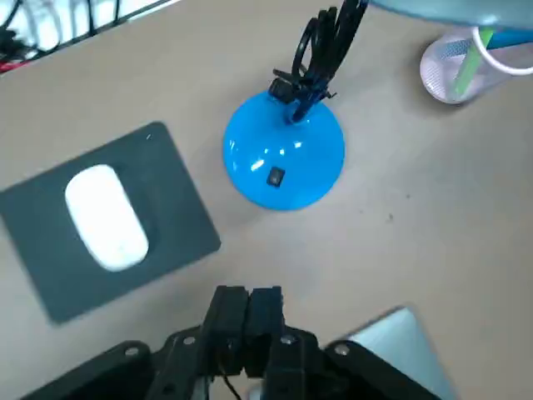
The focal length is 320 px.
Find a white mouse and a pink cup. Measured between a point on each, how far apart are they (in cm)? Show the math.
White mouse: pixel (107, 227), depth: about 33.7 cm
Pink cup: pixel (462, 63), depth: about 32.8 cm
Offset across the image: about 40.5 cm
Depth offset = 33.7 - 32.8 = 0.9 cm
Distance = sqrt(offset across the image^2 + depth offset^2) = sqrt(40.5^2 + 0.9^2) = 40.5 cm
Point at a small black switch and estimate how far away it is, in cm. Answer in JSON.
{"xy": [275, 177], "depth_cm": 35.8}
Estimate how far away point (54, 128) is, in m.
0.358
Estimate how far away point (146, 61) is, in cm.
36.6
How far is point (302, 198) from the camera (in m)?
0.364
